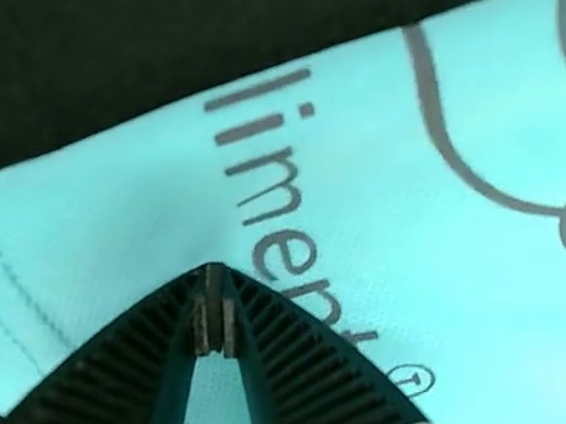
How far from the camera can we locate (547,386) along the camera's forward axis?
0.138 meters

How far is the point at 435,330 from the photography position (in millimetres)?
135

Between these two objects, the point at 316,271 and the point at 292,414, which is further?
the point at 316,271

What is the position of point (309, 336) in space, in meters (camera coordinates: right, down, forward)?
(0.005, 0.022, 0.102)

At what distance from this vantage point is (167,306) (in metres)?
0.111

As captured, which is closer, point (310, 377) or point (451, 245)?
point (310, 377)

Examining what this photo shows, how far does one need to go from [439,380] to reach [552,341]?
0.027 meters

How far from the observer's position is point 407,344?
135 millimetres

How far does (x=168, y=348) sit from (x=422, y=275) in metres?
0.060

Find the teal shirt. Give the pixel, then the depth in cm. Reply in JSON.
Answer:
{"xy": [487, 325], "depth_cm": 13.5}

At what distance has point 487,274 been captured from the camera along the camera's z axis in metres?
0.132

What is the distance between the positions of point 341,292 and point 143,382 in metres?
0.053

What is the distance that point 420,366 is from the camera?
0.137 meters

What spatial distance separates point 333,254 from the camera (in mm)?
130

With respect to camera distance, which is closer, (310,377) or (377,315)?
(310,377)

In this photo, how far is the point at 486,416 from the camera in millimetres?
140

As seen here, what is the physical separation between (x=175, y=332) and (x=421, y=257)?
2.27 inches

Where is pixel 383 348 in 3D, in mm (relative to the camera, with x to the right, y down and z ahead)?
(23, 31, 135)
